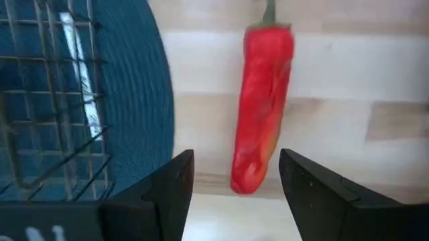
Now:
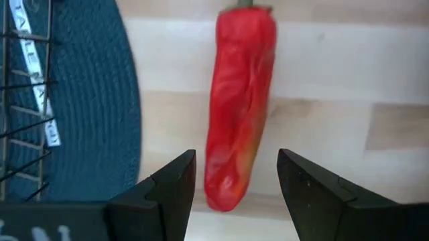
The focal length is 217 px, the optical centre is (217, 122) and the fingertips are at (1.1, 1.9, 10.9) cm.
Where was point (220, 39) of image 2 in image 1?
[249, 52]
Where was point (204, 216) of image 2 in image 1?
[225, 198]
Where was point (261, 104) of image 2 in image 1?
[281, 104]
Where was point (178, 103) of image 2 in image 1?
[207, 103]
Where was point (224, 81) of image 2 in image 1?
[252, 86]
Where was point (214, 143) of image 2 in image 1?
[243, 137]
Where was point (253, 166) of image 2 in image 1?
[272, 156]
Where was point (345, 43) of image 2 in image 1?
[350, 51]
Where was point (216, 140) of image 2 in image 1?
[244, 134]
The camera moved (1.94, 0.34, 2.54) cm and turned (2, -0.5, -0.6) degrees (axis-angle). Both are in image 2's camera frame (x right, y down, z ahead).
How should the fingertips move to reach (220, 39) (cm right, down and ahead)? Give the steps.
In image 1: (249, 52)
Lens distortion: small
Corrected for the turn = (249, 52) rotated by (-2, 0.5, 0.6) degrees = (251, 61)
Parallax in x = 251 − 220 = 31 px
Pixels from centre = 251 − 217 = 34 px
Depth = (focal length × move right − pixels from centre × move ahead) / parallax = (217 × 1.94 − 34 × 2.54) / 31 = (420.98 − 86.36) / 31 = 334.62 / 31 = 10.8 cm
Right of the camera = (x − centre x) × depth / focal length = (220 − 217) × 10.8 / 217 = 0.1 cm
Down from the camera = (y − centre y) × depth / focal length = (39 − 122) × 10.8 / 217 = -4.1 cm
From the fingertips = (right, down, depth) − fingertips = (0.1, -4.1, 10.8) − (1.1, 1.9, 10.9) = (-1.0, -6.0, -0.1) cm
Between the fingers? no
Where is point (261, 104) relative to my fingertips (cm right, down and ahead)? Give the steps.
In image 1: (281, 104)
Lens distortion: small
Corrected for the turn = (281, 104) rotated by (-2, 0.5, 0.6) degrees = (283, 112)
Parallax in x = 283 − 261 = 22 px
Pixels from centre = 283 − 217 = 66 px
Depth = (focal length × move right − pixels from centre × move ahead) / parallax = (217 × 1.94 − 66 × 2.54) / 22 = (420.98 − 167.64) / 22 = 253.34 / 22 = 11.5 cm
Right of the camera = (x − centre x) × depth / focal length = (261 − 217) × 11.5 / 217 = 2.3 cm
Down from the camera = (y − centre y) × depth / focal length = (104 − 122) × 11.5 / 217 = -1.0 cm
From the fingertips = (right, down, depth) − fingertips = (2.3, -1.0, 11.5) − (1.1, 1.9, 10.9) = (1.2, -2.9, 0.6) cm
Between the fingers? no
